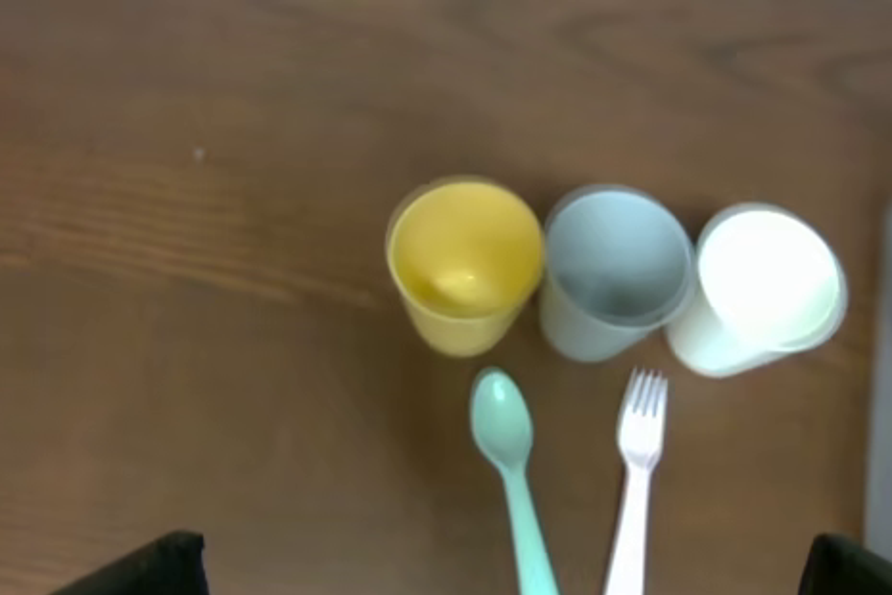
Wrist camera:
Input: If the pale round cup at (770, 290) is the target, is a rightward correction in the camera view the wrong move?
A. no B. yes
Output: A
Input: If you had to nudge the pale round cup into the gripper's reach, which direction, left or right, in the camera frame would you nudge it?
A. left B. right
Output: A
